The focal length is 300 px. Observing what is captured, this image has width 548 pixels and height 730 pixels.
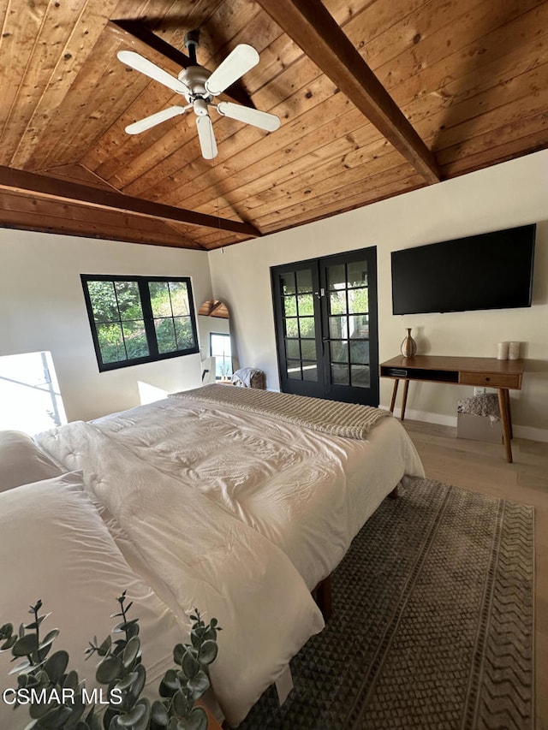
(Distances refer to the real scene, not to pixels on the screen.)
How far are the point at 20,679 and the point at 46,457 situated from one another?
4.45 ft

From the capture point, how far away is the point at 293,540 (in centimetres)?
100

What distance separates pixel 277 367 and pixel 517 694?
3.68m

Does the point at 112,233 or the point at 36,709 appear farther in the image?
the point at 112,233

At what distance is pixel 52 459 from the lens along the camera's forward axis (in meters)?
1.59

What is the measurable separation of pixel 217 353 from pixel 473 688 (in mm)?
4369

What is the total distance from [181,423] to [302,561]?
1.26 meters

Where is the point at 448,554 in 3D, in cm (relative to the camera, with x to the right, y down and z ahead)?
(92, 100, 155)

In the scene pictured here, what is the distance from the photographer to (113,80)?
2107 millimetres

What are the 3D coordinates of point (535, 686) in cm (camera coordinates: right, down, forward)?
(91, 112, 103)

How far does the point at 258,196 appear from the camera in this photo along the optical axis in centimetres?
340

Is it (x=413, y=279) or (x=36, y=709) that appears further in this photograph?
(x=413, y=279)

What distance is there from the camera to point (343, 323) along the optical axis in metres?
3.64

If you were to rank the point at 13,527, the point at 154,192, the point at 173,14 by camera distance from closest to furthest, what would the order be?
the point at 13,527, the point at 173,14, the point at 154,192

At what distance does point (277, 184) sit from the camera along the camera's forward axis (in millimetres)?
3141

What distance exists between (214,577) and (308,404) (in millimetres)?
1404

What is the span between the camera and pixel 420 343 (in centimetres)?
308

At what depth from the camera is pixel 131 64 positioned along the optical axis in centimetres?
139

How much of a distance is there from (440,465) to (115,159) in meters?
4.25

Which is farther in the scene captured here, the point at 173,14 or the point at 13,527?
the point at 173,14

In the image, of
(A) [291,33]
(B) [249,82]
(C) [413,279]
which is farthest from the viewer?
(C) [413,279]

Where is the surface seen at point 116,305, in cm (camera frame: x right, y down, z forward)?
(-203, -77, 381)

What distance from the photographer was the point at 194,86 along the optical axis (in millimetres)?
1578
